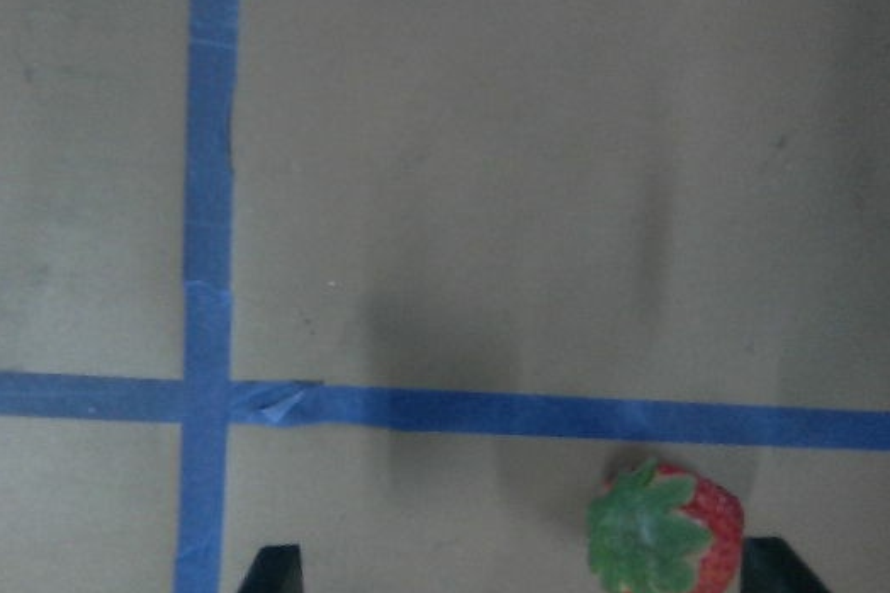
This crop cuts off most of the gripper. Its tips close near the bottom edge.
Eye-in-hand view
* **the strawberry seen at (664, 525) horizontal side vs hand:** right
